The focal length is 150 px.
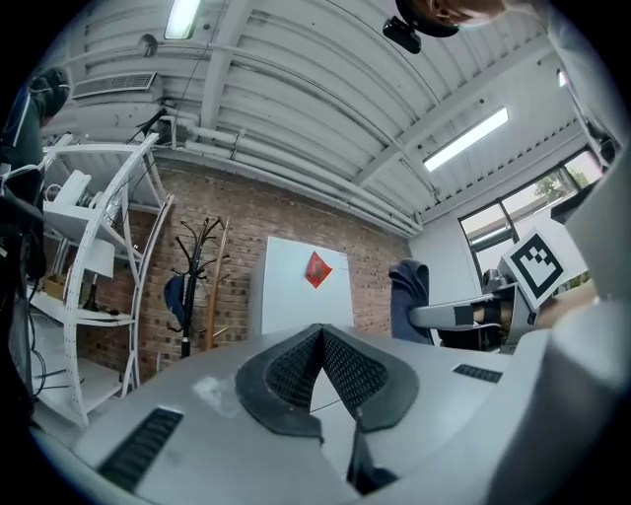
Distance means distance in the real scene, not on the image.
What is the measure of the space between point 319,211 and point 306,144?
82.4 centimetres

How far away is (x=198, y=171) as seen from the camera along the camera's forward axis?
1.158m

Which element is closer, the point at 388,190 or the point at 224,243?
the point at 224,243

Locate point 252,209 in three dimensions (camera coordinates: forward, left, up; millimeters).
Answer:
(1365, 643, 409)

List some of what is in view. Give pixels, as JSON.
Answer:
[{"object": "ribbed ceiling", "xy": [296, 88]}]

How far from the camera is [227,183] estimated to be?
4.248 feet

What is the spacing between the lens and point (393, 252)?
2536mm

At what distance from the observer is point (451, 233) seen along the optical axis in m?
2.321

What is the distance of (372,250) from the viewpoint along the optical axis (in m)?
2.174

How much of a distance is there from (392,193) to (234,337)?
2813 millimetres

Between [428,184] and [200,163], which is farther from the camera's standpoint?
[428,184]

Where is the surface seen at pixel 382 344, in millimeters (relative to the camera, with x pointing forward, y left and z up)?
(68, -34, -50)

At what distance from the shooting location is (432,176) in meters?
1.837

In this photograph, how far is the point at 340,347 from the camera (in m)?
0.078

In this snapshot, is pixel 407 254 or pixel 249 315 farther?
pixel 407 254

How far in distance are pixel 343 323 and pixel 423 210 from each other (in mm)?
3088

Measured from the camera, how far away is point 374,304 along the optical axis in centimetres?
180.1

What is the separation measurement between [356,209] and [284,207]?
3.411 ft
